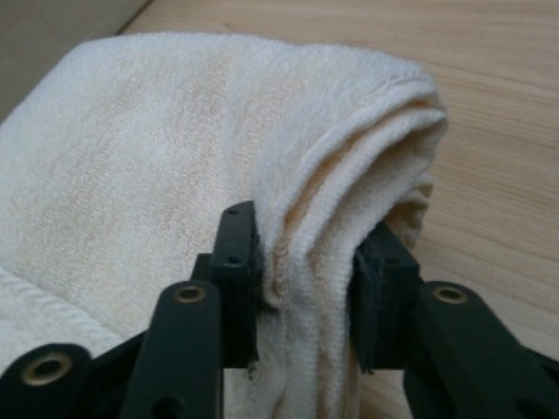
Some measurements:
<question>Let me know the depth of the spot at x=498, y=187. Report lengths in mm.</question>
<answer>154</answer>
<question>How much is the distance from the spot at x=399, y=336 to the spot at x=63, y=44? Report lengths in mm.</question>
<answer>281</answer>
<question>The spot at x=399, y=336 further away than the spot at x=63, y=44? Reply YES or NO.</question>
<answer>NO</answer>
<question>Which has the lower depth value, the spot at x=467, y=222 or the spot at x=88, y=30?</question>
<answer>spot at x=467, y=222</answer>
